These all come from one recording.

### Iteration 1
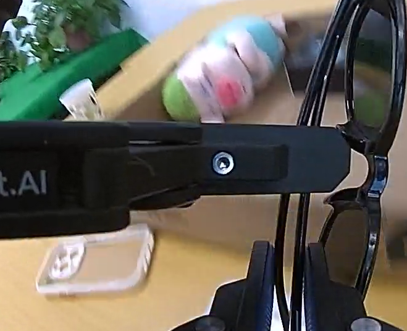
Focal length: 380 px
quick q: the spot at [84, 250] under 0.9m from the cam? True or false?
true
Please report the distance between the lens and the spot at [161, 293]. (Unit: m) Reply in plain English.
Approximately 0.33m.
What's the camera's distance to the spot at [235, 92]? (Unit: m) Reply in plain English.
It's about 0.45m away.

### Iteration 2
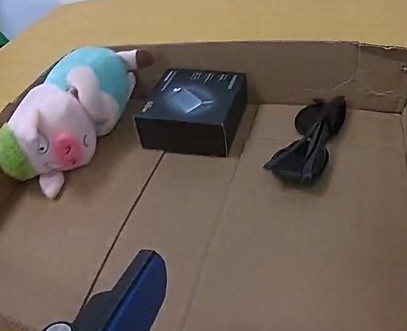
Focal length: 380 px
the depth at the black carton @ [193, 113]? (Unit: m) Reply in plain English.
Approximately 0.38m.
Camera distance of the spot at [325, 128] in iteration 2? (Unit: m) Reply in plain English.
It's 0.36m away.
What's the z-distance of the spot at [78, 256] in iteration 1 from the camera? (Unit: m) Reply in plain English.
It's about 0.42m away.
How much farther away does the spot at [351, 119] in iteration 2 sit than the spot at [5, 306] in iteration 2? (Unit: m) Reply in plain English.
by 0.10m
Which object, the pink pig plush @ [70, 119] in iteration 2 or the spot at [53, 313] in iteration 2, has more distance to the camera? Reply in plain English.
The pink pig plush @ [70, 119] in iteration 2 is further.
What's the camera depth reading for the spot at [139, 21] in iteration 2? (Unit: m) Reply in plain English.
Roughly 0.75m.
